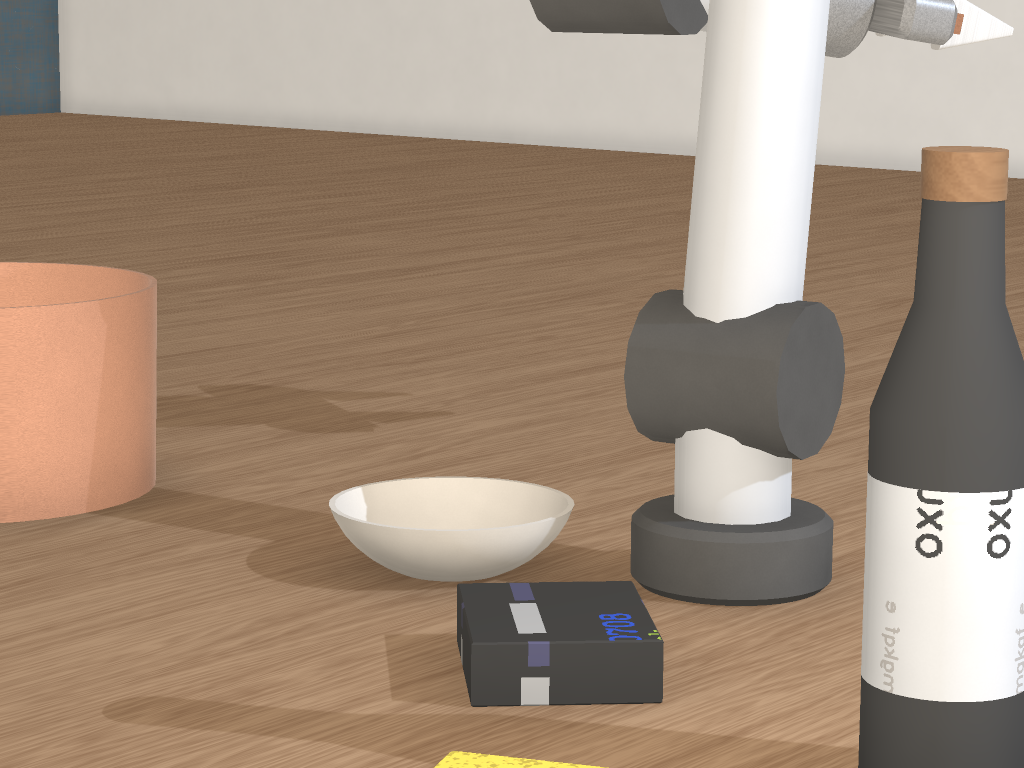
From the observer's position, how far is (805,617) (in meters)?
1.099

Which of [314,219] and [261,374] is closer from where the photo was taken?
[261,374]

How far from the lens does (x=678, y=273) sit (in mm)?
2311

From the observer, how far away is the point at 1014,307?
2.096m

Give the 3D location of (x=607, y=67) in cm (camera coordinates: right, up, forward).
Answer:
(15.1, 50.0, 379.8)

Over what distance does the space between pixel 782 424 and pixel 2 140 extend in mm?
3023

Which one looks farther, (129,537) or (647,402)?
(129,537)

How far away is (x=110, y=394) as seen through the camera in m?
1.300

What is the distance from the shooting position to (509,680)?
96.2 centimetres

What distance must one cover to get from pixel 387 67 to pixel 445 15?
0.160 m

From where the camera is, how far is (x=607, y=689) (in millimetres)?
967

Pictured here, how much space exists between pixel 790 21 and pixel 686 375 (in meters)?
0.170

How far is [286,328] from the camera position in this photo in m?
1.950

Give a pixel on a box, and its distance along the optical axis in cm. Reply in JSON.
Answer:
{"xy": [558, 644], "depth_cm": 96.2}

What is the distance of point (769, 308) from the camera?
3.660ft

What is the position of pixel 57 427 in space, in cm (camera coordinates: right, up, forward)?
(-24.1, -2.3, 127.7)

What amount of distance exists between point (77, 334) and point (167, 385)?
41.2 centimetres

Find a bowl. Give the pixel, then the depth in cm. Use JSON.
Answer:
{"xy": [451, 512], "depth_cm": 122.9}

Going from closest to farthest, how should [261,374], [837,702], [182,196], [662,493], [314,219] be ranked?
[837,702] → [662,493] → [261,374] → [314,219] → [182,196]
